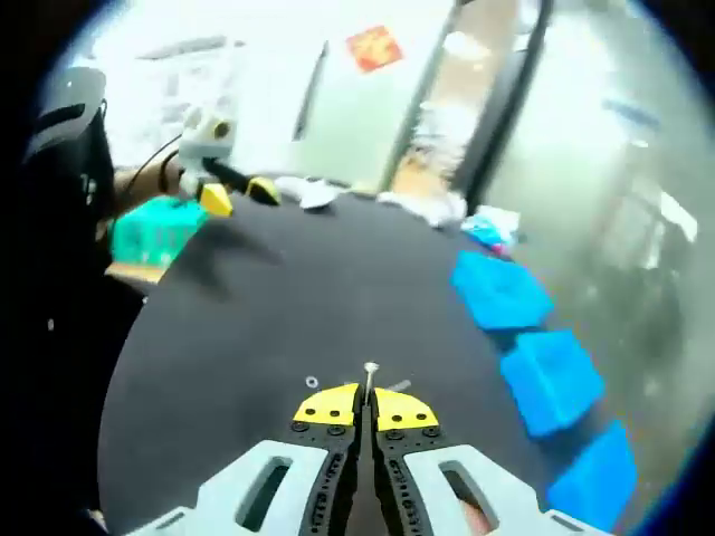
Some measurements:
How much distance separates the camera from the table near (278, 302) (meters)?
Around 0.235 m

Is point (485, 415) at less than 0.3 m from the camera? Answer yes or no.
Yes

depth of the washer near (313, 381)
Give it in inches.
Around 7.1 in

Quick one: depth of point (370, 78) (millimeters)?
Around 1176 mm

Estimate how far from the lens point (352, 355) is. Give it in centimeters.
Around 21.2 cm

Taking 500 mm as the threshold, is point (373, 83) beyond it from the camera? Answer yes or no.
Yes

